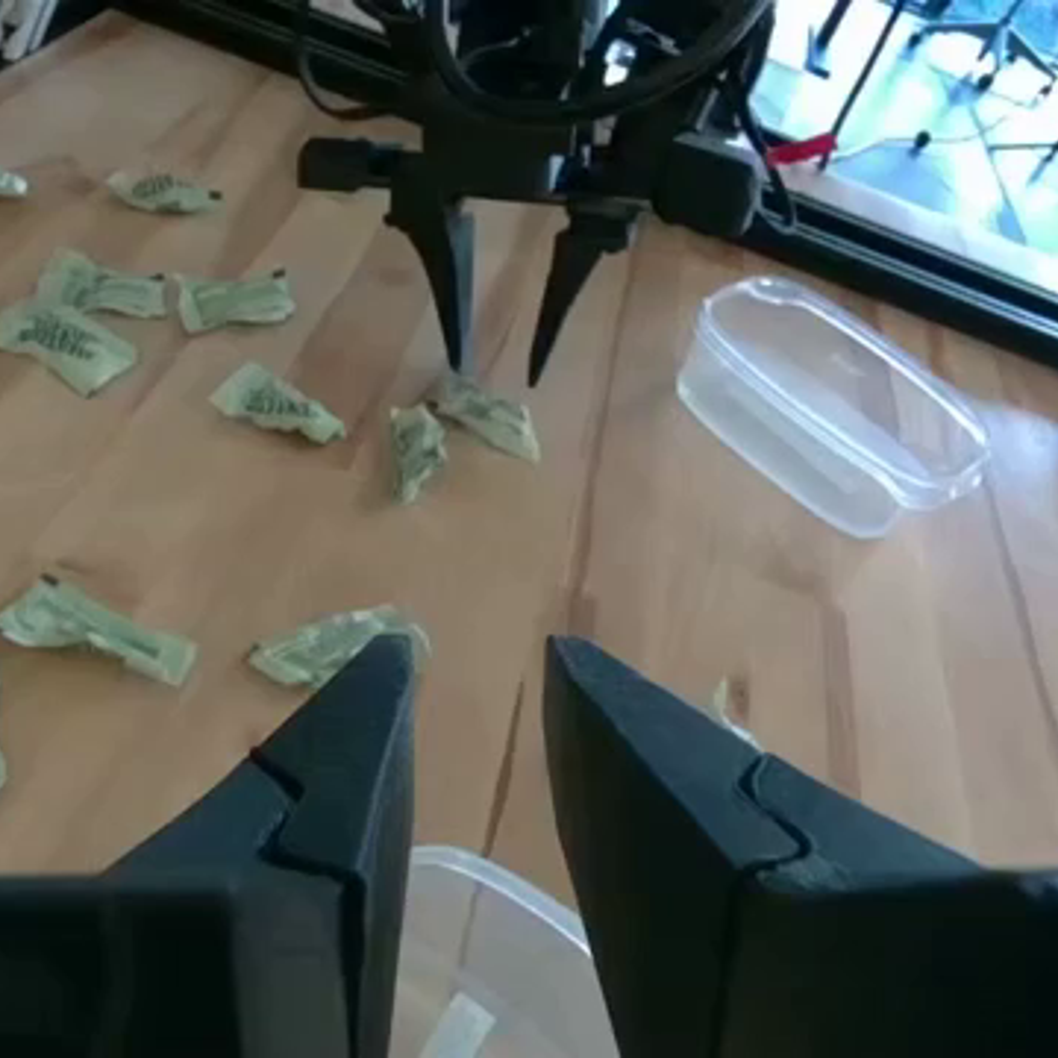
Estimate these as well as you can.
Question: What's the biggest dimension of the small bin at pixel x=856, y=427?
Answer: 14.0 cm

